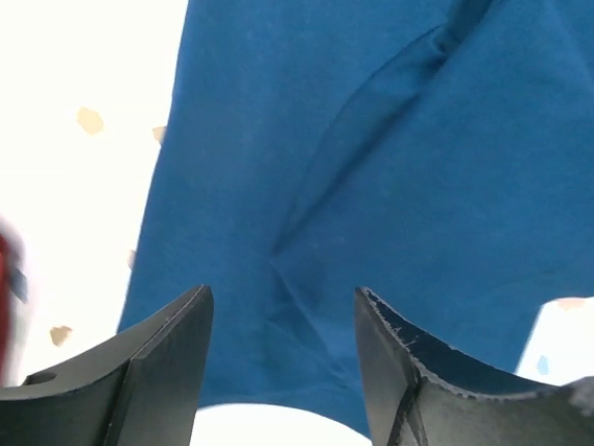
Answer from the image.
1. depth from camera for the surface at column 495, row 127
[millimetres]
about 180mm
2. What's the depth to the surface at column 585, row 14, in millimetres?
about 172mm
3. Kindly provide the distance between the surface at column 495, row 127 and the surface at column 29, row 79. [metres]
about 0.230m
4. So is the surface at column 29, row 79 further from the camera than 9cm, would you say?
yes
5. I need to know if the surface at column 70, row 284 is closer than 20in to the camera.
yes
